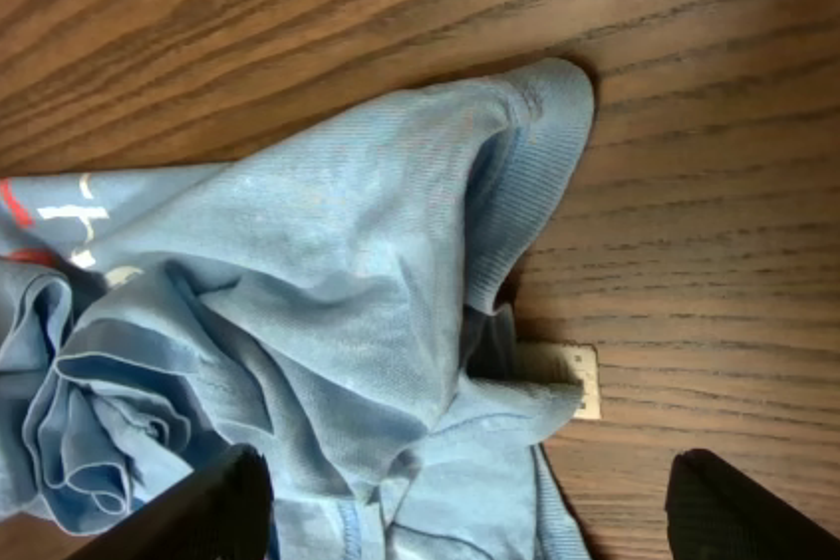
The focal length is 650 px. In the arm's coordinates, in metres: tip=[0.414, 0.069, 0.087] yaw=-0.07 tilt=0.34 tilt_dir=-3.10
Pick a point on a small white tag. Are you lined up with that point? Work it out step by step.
Small white tag: pixel (555, 364)
Going straight down, the gripper lands at: (584, 230)
Offset right in the picture ≈ -0.005 m
Offset up in the picture ≈ -0.045 m
Picture right, in the arm's axes = (cos(yaw), sin(yaw)) = (cos(-0.07), sin(-0.07)) = (0.998, -0.070)
Picture up, in the arm's axes = (-sin(yaw), cos(yaw)) = (0.070, 0.998)
Move = offset right × picture right + offset up × picture up = -0.005 × (0.998, -0.070) + (-0.045) × (0.070, 0.998) = (-0.008, -0.045) m
Target = tip + move = (0.414, 0.069) + (-0.008, -0.045) = (0.406, 0.024) m
Distance to move = √((-0.008)² + (-0.045)²) = 0.046 m
Lined up (within 0.02 m)? 0.046 ≥ 0.02, so no
